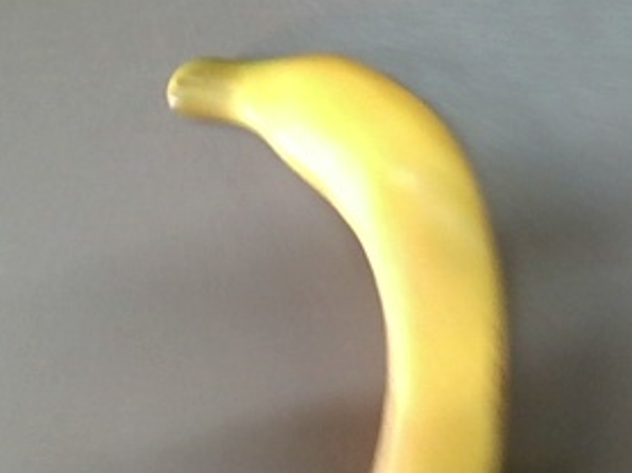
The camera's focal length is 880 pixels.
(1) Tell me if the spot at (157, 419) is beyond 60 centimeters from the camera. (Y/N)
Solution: N
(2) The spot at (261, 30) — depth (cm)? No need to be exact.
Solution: 26 centimeters
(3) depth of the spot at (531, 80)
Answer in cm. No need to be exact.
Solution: 25 centimeters
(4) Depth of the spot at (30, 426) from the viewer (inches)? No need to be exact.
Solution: 11 inches
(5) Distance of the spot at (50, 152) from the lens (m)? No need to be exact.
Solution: 0.28 meters
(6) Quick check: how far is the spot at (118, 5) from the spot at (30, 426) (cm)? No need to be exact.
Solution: 13 centimeters
